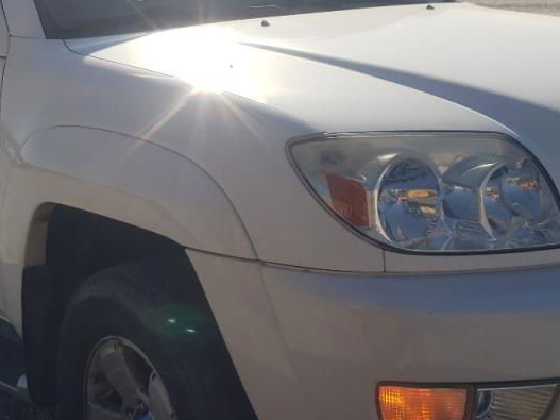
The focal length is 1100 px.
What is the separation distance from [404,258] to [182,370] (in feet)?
2.01

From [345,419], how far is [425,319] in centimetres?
29

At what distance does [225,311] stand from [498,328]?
593 millimetres

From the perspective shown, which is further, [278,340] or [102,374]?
[102,374]

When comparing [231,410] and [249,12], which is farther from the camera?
[249,12]

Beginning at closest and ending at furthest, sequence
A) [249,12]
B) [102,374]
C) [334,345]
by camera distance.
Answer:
[334,345] < [102,374] < [249,12]

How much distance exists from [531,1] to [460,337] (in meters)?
19.1

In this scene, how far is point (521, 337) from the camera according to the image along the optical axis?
2.21 meters

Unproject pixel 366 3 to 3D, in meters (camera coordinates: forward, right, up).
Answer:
(3.77, 0.29, 0.70)

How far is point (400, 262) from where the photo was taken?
89.1 inches

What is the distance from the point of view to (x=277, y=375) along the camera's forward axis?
236 centimetres

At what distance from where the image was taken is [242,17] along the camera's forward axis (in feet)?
11.2

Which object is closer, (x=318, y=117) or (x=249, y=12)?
(x=318, y=117)

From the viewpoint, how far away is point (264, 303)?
7.68 ft

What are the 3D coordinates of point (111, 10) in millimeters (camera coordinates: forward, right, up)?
(3289, -511, 604)

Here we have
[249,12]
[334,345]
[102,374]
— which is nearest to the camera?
[334,345]

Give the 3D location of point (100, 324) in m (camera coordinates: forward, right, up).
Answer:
(2.78, -0.46, -0.29)

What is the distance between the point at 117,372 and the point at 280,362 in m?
0.68

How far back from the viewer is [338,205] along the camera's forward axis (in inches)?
90.8

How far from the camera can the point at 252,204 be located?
2344 millimetres

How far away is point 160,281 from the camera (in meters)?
2.65

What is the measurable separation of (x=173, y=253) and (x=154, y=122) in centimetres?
35

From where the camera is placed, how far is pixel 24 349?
127 inches
